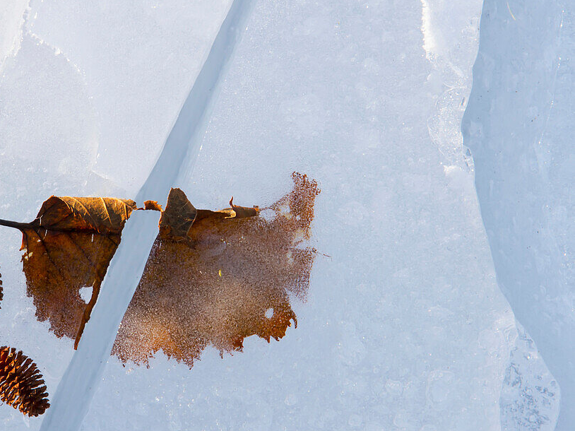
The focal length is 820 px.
> How far away from the viewer does the point at 19,180 sit?
Approximately 16.7 cm.
> How far away from the viewer does the point at 43,150 sit?
Approximately 16.6 cm.
> How far away from the viewer does the brown leaf at 219,277 sit?
Approximately 16.4 cm.
> How far away from the viewer does the point at 382,124 sit?
Approximately 16.7 cm.
> How far away from the viewer does the point at 109,114 sit?
Approximately 16.4 cm.
> Give an estimate of the distance between the point at 19,180 and the brown leaf at 219,277.
Approximately 4.5 cm.
